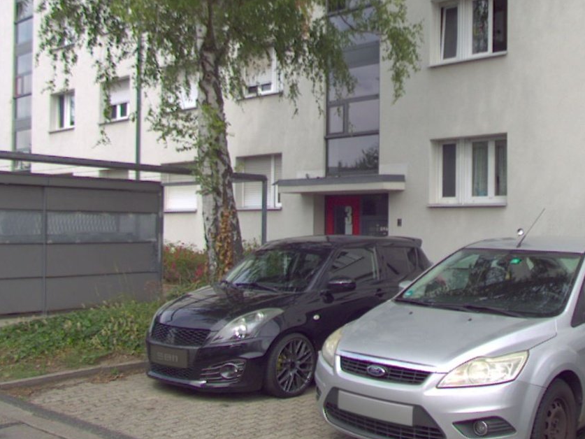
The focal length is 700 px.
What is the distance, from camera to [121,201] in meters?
13.0

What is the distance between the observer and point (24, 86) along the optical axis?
91.5 ft

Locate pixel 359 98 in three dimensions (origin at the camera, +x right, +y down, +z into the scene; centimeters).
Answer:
(148, -255, 1512)

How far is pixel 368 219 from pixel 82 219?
599 cm

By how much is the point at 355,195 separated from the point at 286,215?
6.35 feet

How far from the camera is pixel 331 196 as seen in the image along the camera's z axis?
52.8ft

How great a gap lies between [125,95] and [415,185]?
11.8 metres

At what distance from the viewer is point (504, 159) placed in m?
13.0

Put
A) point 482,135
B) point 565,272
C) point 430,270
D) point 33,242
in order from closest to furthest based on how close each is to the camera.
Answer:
point 430,270, point 565,272, point 33,242, point 482,135

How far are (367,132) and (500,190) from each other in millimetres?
5141

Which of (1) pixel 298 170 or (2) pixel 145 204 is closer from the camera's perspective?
(2) pixel 145 204

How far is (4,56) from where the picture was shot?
28200 millimetres

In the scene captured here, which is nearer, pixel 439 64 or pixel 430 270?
pixel 430 270

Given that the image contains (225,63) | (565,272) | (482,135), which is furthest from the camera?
(482,135)

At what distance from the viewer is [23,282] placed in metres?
11.8

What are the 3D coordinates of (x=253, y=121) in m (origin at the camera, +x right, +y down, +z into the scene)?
(-0.94, -2.38, 17.55)

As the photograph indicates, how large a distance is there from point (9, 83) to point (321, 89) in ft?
61.2

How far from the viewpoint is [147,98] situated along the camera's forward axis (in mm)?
21008

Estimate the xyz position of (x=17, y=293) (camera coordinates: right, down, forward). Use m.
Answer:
(-4.38, 1.15, 11.78)

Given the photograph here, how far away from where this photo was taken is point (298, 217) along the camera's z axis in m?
16.4

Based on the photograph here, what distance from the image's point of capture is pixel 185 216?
768 inches

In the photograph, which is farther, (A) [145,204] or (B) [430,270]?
(A) [145,204]

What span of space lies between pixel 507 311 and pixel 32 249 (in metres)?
9.18
